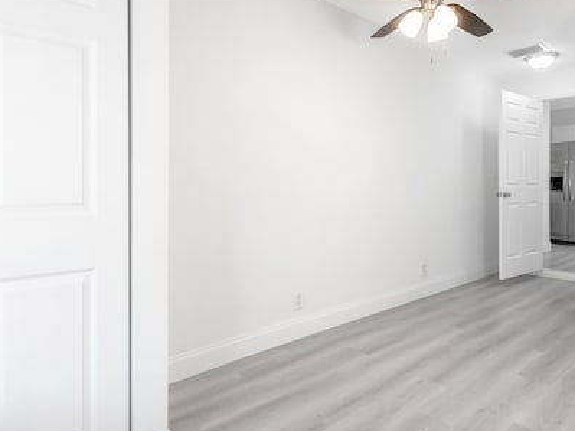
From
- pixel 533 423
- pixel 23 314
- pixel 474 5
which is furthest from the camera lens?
pixel 474 5

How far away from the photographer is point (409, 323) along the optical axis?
3439mm

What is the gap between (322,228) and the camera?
10.7 ft

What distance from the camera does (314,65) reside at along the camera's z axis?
3.12m

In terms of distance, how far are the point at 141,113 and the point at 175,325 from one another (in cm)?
138

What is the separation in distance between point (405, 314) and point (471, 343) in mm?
733

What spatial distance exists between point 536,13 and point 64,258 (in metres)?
3.69

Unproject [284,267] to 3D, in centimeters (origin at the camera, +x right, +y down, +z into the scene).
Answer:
(-1, 37, 306)

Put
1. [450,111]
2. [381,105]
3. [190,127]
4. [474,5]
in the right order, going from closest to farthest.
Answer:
1. [190,127]
2. [474,5]
3. [381,105]
4. [450,111]

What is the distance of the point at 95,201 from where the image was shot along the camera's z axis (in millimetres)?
1598

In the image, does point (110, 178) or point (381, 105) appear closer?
point (110, 178)

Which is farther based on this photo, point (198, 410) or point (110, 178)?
point (198, 410)

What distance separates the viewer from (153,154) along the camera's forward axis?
1704mm

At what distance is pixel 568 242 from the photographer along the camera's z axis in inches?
289

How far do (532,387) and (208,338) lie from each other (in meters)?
1.93

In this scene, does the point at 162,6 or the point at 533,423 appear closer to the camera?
the point at 162,6

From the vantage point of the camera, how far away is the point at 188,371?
261 cm

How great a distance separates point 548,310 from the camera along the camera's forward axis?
12.1 ft

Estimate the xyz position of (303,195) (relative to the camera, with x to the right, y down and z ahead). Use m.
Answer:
(0.13, -0.16, 3.13)

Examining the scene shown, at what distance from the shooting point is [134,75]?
5.34ft

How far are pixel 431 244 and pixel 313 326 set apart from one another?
5.78 feet

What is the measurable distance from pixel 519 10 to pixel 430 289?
8.82 feet

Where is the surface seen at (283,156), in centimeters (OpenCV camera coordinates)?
(-2, -44, 299)
